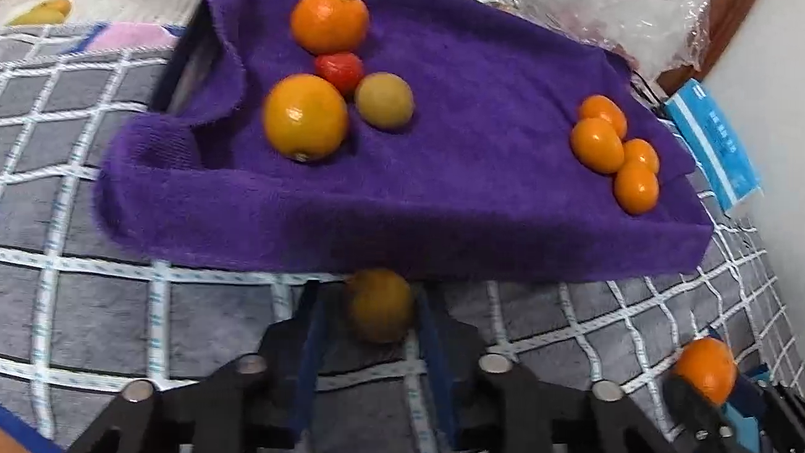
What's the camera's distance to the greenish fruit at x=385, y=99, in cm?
16.7 centimetres.
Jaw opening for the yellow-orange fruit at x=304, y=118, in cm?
I'd say 3.3 centimetres.
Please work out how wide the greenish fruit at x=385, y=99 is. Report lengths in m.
Roughly 0.028 metres.
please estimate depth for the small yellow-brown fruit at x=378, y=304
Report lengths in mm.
That's 110 millimetres.
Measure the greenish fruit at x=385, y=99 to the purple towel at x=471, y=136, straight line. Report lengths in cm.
Estimated: 5.7 centimetres.
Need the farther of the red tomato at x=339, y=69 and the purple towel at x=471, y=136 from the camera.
That would be the purple towel.
